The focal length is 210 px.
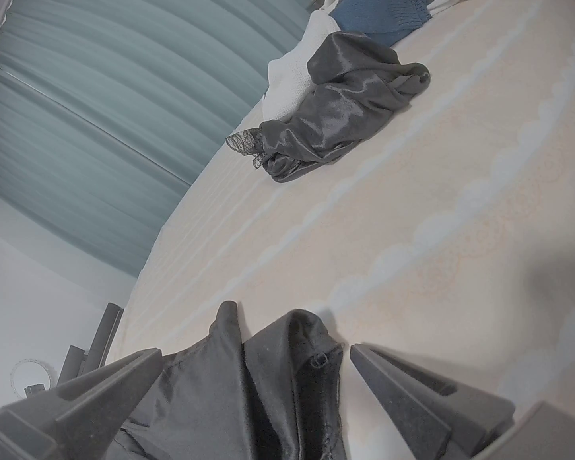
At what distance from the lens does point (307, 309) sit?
12.8 cm

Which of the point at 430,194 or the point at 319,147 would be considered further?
the point at 319,147

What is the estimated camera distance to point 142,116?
1.128 meters

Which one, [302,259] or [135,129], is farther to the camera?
[135,129]

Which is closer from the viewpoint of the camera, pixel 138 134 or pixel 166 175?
pixel 138 134

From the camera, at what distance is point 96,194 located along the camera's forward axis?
1368mm

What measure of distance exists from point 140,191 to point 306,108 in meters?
1.783

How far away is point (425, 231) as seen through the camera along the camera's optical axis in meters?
0.101

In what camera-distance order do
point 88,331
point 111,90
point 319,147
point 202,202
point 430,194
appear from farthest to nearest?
1. point 88,331
2. point 111,90
3. point 202,202
4. point 319,147
5. point 430,194

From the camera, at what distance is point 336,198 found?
16.6 centimetres

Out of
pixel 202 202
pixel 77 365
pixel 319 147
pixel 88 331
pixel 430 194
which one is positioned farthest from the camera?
pixel 88 331

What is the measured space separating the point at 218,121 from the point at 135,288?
1212 millimetres

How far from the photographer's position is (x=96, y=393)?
33 mm

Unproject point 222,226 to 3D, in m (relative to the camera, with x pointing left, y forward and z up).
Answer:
(0.108, 0.332, 0.006)

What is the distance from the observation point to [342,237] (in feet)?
0.465

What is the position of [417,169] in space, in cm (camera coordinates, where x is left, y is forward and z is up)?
(-8.4, 12.3, 3.9)

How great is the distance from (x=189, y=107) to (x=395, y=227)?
152.2cm

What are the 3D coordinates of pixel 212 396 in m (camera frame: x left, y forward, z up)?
(0.055, 0.128, -0.134)

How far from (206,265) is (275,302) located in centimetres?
17.8

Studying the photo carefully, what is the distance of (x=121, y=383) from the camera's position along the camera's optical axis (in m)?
0.045

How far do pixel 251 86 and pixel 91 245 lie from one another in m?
2.303

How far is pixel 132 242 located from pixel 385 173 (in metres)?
2.347

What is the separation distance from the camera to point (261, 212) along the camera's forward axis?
9.81 inches
